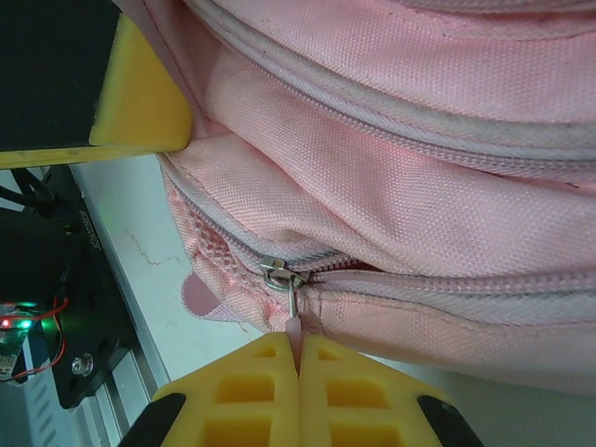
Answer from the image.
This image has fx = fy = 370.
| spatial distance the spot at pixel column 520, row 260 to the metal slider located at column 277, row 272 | 2.1 in |
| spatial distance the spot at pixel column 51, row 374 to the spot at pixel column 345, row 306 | 10.3 in |
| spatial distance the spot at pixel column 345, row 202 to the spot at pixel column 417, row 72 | 1.2 in |
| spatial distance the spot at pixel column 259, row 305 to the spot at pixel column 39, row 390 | 9.8 in |
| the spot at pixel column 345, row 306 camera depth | 3.6 in |
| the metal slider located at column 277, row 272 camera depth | 3.7 in |
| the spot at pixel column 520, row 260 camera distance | 2.7 in |
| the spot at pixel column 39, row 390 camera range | 10.2 in |
